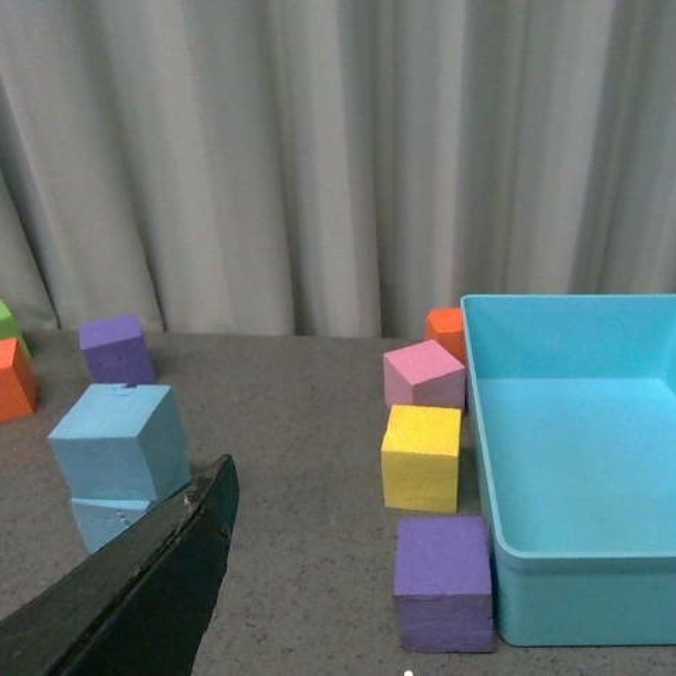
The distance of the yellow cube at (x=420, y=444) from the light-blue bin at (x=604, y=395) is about 26 cm.
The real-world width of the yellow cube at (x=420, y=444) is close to 6 cm.
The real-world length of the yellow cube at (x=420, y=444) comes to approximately 8 cm.
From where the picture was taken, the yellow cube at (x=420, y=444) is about 44 cm away.
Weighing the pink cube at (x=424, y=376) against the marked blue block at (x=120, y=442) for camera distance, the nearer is the marked blue block.
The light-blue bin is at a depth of 60 cm.
